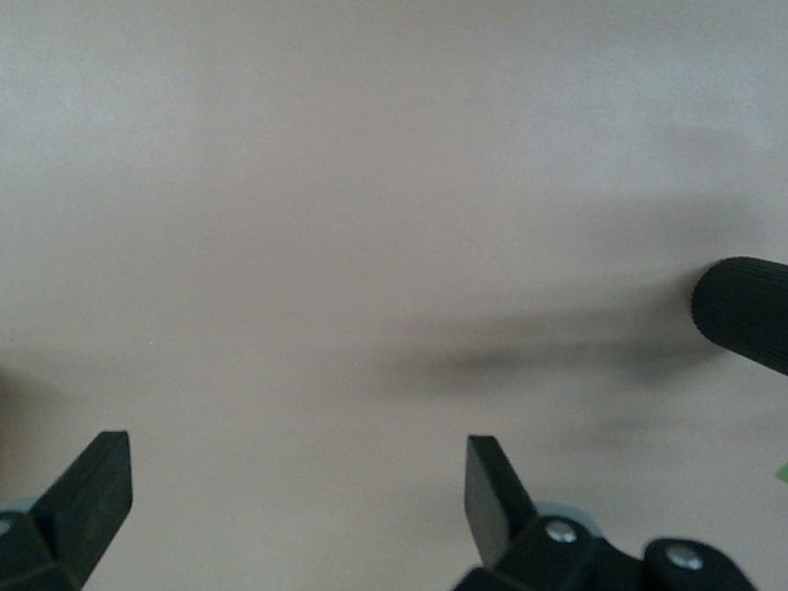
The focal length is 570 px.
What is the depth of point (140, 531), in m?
0.604
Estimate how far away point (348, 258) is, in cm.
57.3
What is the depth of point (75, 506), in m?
0.118
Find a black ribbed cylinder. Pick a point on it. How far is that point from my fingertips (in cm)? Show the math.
Where the fingertips would meet: pixel (304, 447), depth ≈ 16.4 cm
Black ribbed cylinder: pixel (748, 302), depth ≈ 51.0 cm
Ahead = object depth − fingertip depth = 51.0 − 16.4 = 34.6 cm
Right of the fingertips ≈ 37.8 cm
Down from the fingertips ≈ -0.3 cm
Distance = √(ahead² + right² + down²) = √(34.6² + 37.8² + (-0.3)²) = 51.2 cm
